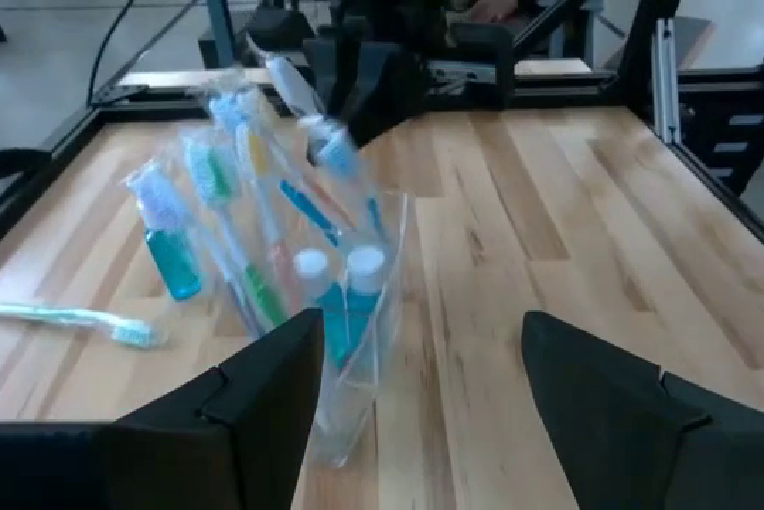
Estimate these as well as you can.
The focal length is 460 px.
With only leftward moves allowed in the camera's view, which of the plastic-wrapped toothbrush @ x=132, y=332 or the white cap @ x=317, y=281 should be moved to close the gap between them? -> The white cap.
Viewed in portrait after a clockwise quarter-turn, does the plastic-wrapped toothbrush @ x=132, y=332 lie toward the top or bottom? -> Top.
